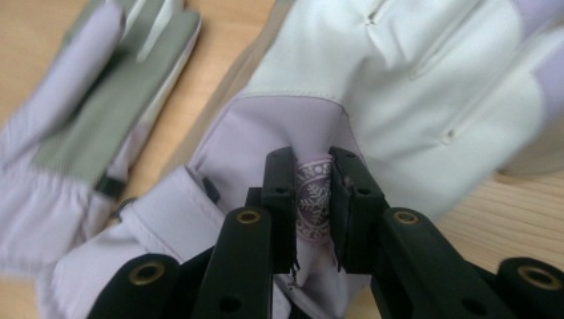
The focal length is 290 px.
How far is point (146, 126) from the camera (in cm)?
21.0
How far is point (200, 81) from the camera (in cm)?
23.1
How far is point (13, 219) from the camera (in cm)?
19.1
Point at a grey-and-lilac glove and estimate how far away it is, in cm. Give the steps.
Position in the image: (75, 133)
Edge pixels: (26, 104), (134, 157)
Apparent span = √((134 − 26)² + (157 − 104)²) = 120 px
True span ≈ 8.6 cm
Distance from the camera = focal length × true span ÷ apparent span = 290 × 8.6 ÷ 120 = 20.8 cm
